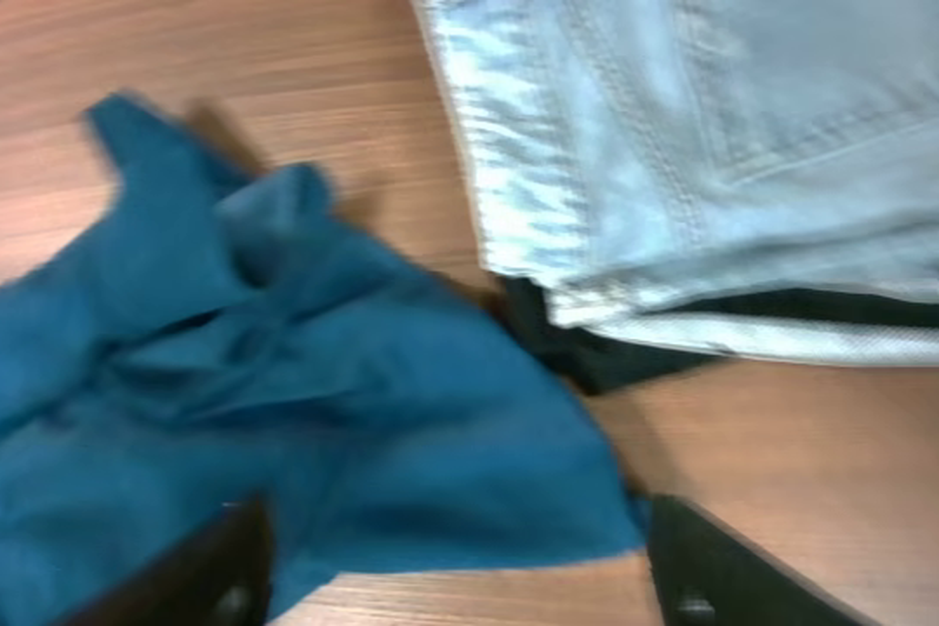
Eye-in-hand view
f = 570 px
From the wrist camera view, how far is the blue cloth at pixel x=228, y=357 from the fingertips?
10.5 in
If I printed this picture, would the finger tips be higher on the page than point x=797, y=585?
yes
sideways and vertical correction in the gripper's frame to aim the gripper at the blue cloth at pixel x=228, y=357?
left 5.6 in, down 3.4 in
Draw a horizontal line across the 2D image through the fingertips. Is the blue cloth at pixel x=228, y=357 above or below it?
above
